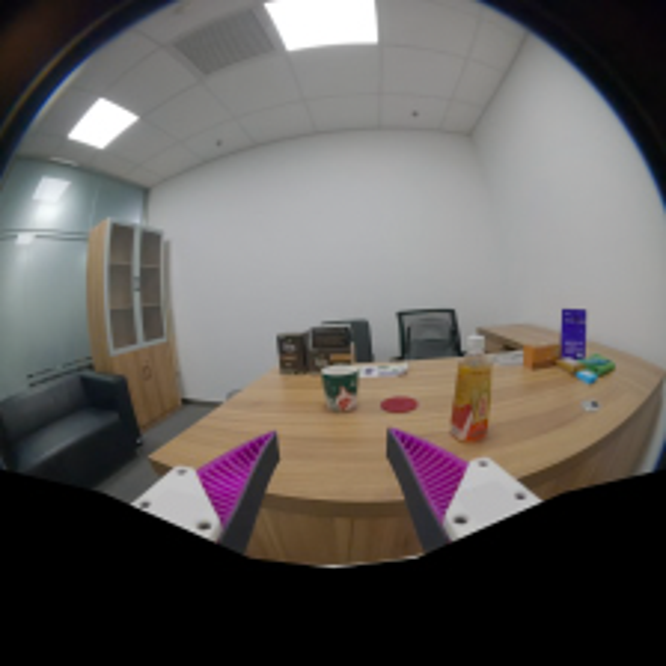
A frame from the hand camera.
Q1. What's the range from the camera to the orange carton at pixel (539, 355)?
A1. Looks like 65.9 cm.

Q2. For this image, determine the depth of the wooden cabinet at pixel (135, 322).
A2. Approximately 177.2 cm.

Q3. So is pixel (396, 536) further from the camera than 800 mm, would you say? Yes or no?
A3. no

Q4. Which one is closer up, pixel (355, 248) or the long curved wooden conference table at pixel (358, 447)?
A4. I'd say the long curved wooden conference table at pixel (358, 447).

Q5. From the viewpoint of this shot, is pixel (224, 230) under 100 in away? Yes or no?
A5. yes

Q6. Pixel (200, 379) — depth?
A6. Estimated at 228.5 cm.

